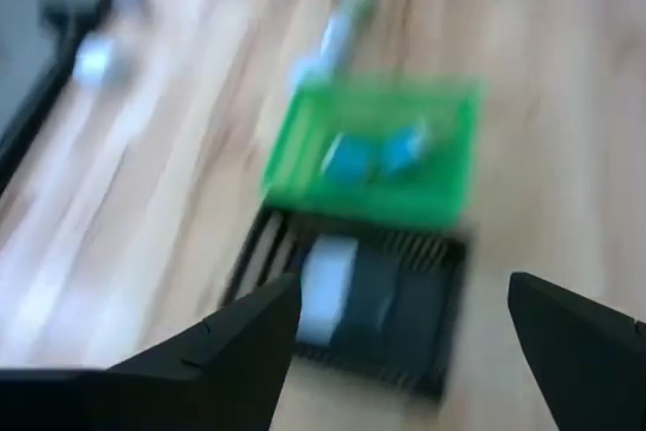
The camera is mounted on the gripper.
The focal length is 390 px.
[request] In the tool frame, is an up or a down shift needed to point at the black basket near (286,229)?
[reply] down
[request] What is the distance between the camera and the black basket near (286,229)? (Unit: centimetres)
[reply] approximately 30.6 centimetres
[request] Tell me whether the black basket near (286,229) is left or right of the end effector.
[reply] left
